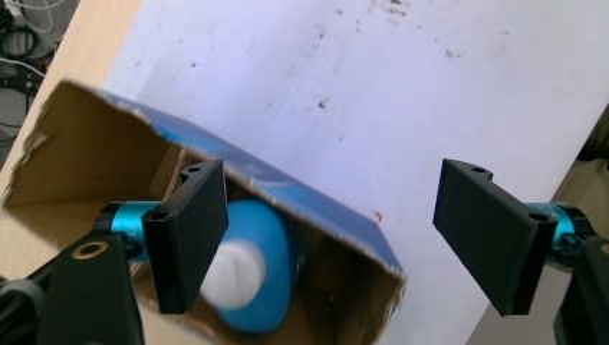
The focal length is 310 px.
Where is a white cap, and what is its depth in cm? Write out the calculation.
Pixel: (230, 275)
Endpoints: (220, 309), (250, 244)
Size in the image = √((250 − 220)² + (309 − 244)²) = 72 px
Physical size ≈ 3.5 cm
Distance = focal length × physical size ÷ size in the image = 310 × 3.5 ÷ 72 = 15.1 cm
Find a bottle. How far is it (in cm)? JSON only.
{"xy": [252, 265], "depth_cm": 15.4}
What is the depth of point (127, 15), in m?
0.380
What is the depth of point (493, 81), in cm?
32.4
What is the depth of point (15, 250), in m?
0.407
